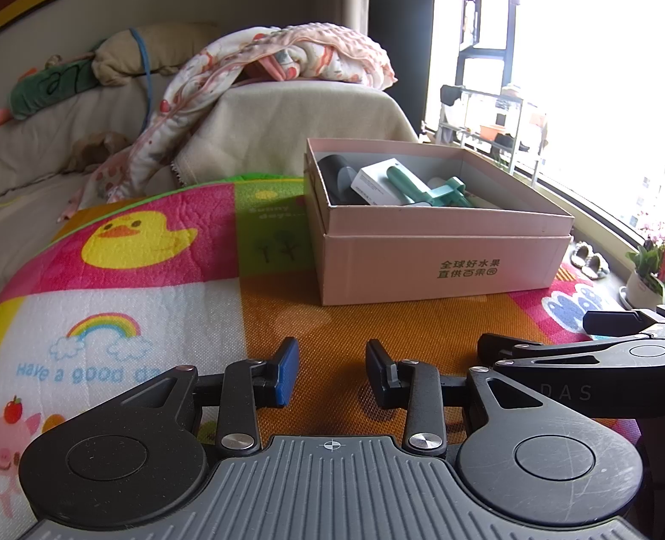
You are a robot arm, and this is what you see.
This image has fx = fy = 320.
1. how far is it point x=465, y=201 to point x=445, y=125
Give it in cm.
Somewhere around 252.5 cm.
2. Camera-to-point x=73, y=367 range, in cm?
I'd estimate 13.4 cm.
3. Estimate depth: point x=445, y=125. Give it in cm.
I'd say 237.8 cm.
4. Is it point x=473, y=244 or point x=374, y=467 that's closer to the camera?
It's point x=374, y=467.
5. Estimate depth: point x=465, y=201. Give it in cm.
I'd estimate 28.8 cm.
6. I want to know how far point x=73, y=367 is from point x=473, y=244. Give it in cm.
Roughly 25.8 cm in a straight line.
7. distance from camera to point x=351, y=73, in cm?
Looks like 45.6 cm.
